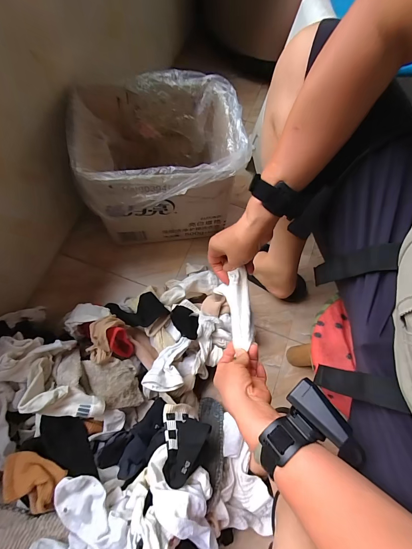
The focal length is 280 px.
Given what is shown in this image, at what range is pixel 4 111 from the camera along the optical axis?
516 mm

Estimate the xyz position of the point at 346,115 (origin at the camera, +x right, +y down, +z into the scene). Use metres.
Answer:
(0.143, -0.160, 0.292)

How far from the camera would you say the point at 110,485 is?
0.445 m

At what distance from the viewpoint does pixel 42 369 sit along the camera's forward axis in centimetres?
45.7

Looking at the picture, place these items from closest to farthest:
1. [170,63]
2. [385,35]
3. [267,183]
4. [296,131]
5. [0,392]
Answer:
[385,35], [296,131], [267,183], [0,392], [170,63]

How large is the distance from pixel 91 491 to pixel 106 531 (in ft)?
0.188

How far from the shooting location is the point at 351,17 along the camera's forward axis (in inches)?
10.23

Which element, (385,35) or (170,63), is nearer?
(385,35)

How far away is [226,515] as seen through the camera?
439mm

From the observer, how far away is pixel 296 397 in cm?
29.5

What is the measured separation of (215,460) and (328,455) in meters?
0.262

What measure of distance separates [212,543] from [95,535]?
0.179 meters

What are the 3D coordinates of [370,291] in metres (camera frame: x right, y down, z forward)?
(0.199, 0.022, 0.329)

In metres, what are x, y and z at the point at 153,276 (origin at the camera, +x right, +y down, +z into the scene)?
(-0.127, 0.009, 0.689)

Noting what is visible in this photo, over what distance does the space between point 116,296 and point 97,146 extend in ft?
1.035

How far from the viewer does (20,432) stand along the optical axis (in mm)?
482

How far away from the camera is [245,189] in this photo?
2.591 feet

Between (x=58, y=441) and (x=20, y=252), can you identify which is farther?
(x=20, y=252)

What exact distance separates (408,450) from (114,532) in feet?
1.335

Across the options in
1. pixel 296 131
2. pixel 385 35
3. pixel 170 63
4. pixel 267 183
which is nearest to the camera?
pixel 385 35

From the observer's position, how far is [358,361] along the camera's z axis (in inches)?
13.11

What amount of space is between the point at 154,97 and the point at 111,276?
393 millimetres

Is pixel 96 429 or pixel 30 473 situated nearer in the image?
pixel 30 473
